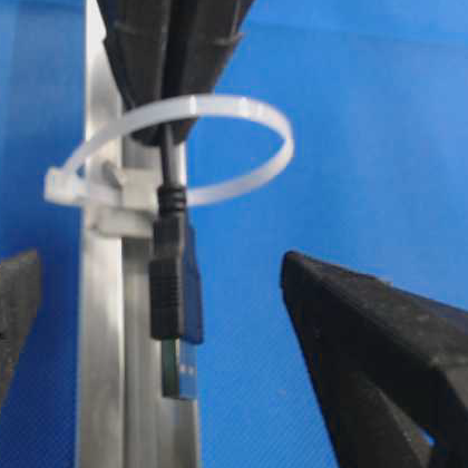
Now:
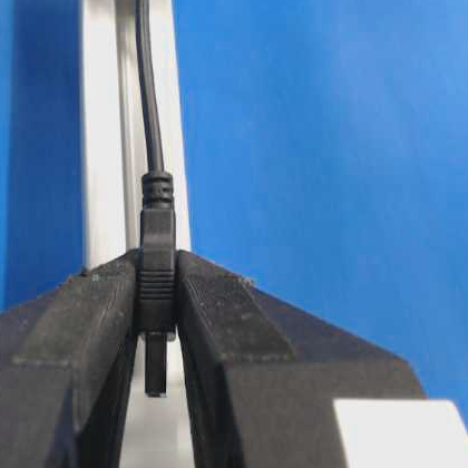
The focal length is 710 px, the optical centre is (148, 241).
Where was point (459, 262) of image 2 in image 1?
out of view
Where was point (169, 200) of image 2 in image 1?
moved
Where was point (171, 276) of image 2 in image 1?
moved
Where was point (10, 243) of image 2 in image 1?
out of view
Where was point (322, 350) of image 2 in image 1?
on the gripper
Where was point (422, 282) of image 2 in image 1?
out of view
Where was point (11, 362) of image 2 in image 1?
on the gripper
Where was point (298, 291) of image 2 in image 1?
out of view
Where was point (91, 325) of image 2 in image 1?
on the gripper
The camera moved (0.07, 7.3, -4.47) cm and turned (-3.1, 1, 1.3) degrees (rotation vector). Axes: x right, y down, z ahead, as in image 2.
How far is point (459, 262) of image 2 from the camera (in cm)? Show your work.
In image 1: out of view, so can't triangulate
Estimated depth ≈ 23.7 cm
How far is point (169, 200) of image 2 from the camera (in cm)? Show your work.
In image 1: it moved, so can't triangulate
Estimated depth ≈ 15.9 cm
